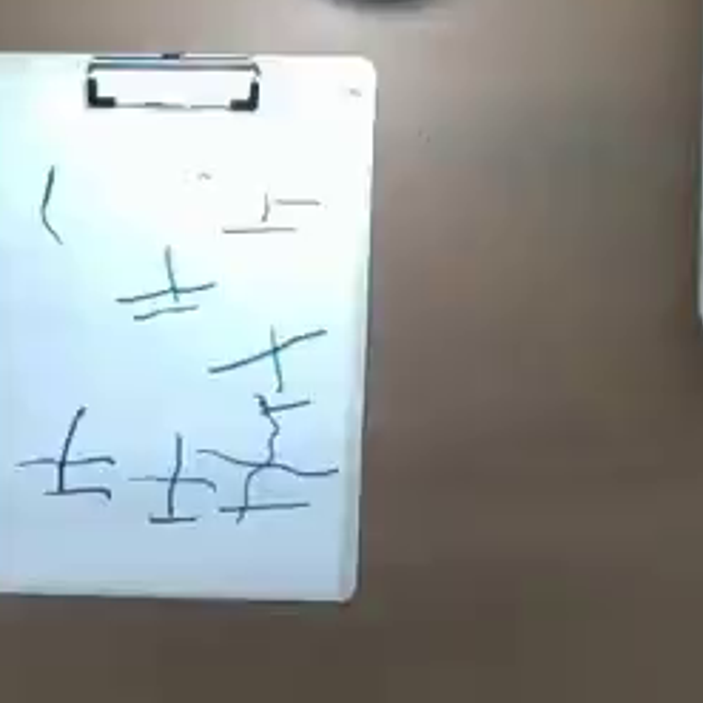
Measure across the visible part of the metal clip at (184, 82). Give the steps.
Actual size ≈ 9.5 cm
Edge pixels: (86, 78), (259, 85)
Apparent size = √((259 − 86)² + (85 − 78)²) = 173 px
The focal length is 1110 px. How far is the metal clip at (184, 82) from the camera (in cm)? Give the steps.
Distance from the camera = focal length × actual size ÷ apparent size = 1110 × 9.5 ÷ 173 = 61.0 cm
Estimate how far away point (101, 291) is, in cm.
62.3
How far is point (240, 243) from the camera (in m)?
0.617
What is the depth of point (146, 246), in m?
0.619
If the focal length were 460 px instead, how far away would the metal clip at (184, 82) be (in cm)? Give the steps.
Distance from the camera = focal length × actual size ÷ apparent size = 460 × 9.5 ÷ 173 = 25.3 cm
